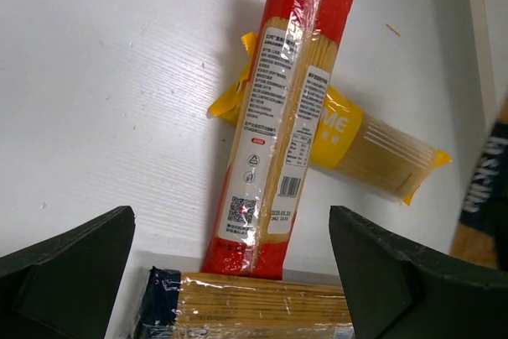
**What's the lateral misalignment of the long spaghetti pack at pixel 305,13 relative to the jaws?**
Right 6.1 centimeters.

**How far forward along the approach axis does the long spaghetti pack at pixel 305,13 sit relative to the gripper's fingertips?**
Approx. 20.1 centimeters.

